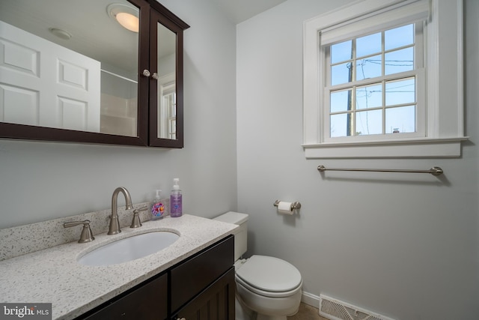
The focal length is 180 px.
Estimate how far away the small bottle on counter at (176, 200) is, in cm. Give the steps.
Opposite edges: (176, 178), (176, 217)
True size ~ 24.7 cm
Apparent size = 217 - 178 = 39 px
Distance = focal length * true size / apparent size = 180 * 24.7 / 39 = 114.0 cm
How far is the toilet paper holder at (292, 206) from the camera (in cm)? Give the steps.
Opposite edges: (273, 204), (301, 206)
True size ~ 23.4 cm
Apparent size = sqrt((301 - 273)**2 + (206 - 204)**2) = 28 px
Distance = focal length * true size / apparent size = 180 * 23.4 / 28 = 150.4 cm
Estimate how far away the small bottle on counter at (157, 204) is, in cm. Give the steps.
Opposite edges: (156, 189), (158, 219)
True size ~ 17.8 cm
Apparent size = sqrt((158 - 156)**2 + (219 - 189)**2) = 30 px
Distance = focal length * true size / apparent size = 180 * 17.8 / 30 = 106.8 cm
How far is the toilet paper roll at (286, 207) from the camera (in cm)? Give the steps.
Opposite edges: (277, 207), (291, 207)
True size ~ 12.3 cm
Apparent size = 291 - 277 = 14 px
Distance = focal length * true size / apparent size = 180 * 12.3 / 14 = 158.1 cm
